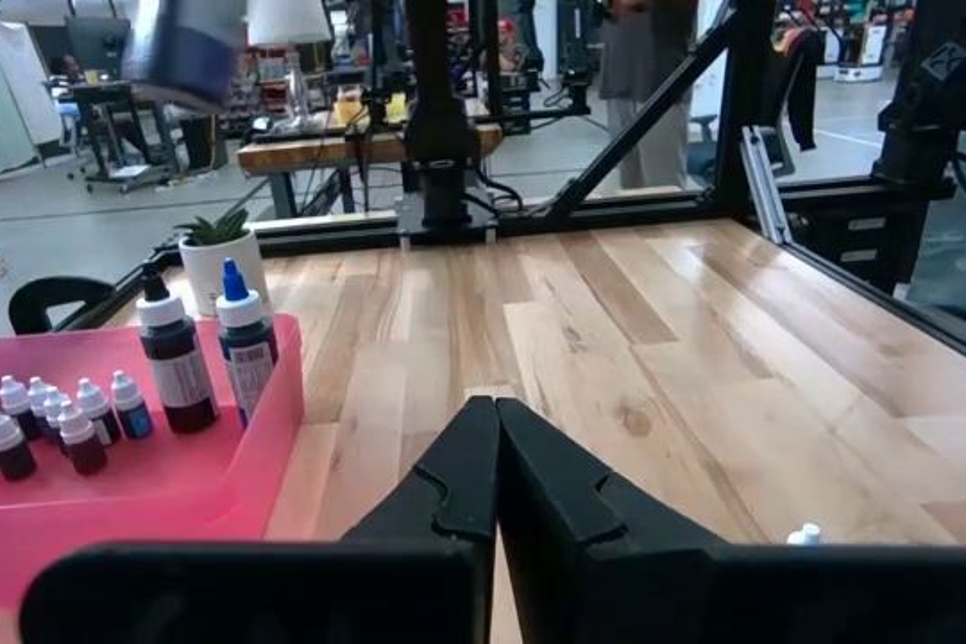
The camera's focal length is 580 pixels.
Prompt: If this photo were cropped to just its right half, would most of the blue cap located at (235, 283) survive the crop? Format: JSON
Response: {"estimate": "no"}

Prompt: After a pan to centre the blue cap located at (235, 283) that stops halfway, on which side of centre does the blue cap located at (235, 283) remain, right or left? Format: JSON
Response: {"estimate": "left"}

Prompt: In the camera's view, shifting the gripper which way, left or right, would narrow the sideways gap to the black cap located at (154, 287)? Format: JSON
Response: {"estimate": "left"}

Prompt: If you covered the right half of this photo with your hand, would most of the black cap located at (154, 287) still be visible? Format: JSON
Response: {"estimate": "yes"}

